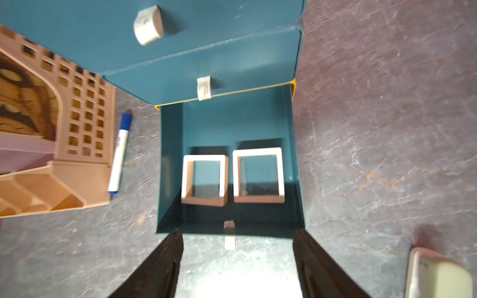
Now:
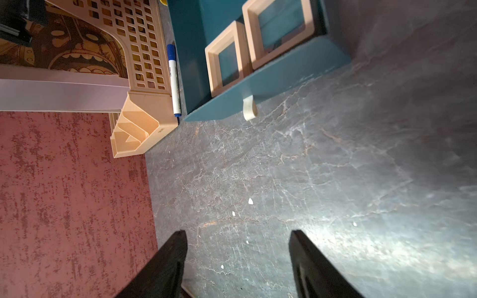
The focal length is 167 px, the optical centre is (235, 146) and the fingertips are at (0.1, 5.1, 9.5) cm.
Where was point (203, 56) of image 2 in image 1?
[179, 158]
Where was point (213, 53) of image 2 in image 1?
[191, 161]
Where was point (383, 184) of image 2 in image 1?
out of view
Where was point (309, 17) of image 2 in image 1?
[282, 193]
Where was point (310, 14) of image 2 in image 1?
[283, 191]
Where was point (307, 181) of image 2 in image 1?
out of view
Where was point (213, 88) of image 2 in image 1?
[185, 194]
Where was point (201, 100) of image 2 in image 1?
[169, 205]
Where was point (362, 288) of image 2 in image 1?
out of view
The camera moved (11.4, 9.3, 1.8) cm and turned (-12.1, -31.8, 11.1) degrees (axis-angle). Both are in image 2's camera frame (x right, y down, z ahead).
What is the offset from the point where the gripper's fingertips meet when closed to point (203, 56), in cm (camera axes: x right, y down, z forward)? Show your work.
Same point in image 1: (179, 158)
Lens distortion: small
Without the rotation = (179, 158) rotated by (12.1, 31.8, -11.1) degrees = (274, 123)
Disparity in x = 274 - 203 = 71 px
Pixels from centre = 274 - 235 = 39 px
Depth = (focal length · move right - pixels from centre · move ahead) / disparity = (167 · 11.4 - 39 · 1.8) / 71 = (1903.8 - 70.2) / 71 = 1833.6 / 71 = 25.8 cm
Right of the camera ≈ -4.9 cm
Down from the camera ≈ -13.0 cm
Offset = (right, down, depth) - fingertips = (-4.9, -13.0, 25.8) - (0.1, 5.1, 9.5) = (-5.0, -18.1, 16.3) cm
Is that point where the fingertips would close? no
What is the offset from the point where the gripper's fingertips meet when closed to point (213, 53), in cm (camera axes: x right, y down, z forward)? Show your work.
Same point in image 1: (191, 161)
Lens distortion: small
Without the rotation = (191, 161) rotated by (12.1, 31.8, -11.1) degrees = (286, 124)
Disparity in x = 286 - 213 = 73 px
Pixels from centre = 286 - 235 = 51 px
Depth = (focal length · move right - pixels from centre · move ahead) / disparity = (167 · 11.4 - 51 · 1.8) / 73 = (1903.8 - 91.8) / 73 = 1812 / 73 = 24.8 cm
Right of the camera ≈ -3.3 cm
Down from the camera ≈ -12.8 cm
Offset = (right, down, depth) - fingertips = (-3.3, -12.8, 24.8) - (0.1, 5.1, 9.5) = (-3.4, -17.9, 15.3) cm
Is that point where the fingertips would close? no
